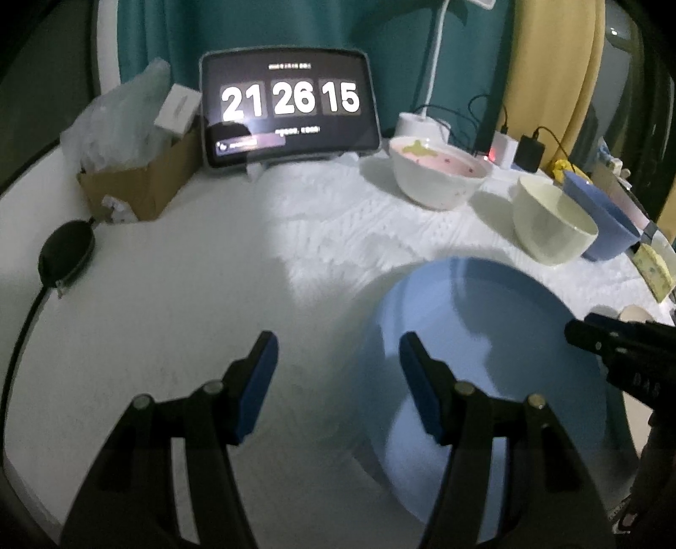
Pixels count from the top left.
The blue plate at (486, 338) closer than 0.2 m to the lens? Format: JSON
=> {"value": true}
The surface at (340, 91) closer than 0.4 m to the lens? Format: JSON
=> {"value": true}
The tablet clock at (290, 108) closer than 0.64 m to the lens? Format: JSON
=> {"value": true}
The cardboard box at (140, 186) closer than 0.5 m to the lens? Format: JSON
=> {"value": true}
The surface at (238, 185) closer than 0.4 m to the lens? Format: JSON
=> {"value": true}
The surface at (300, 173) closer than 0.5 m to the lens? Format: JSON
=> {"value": true}
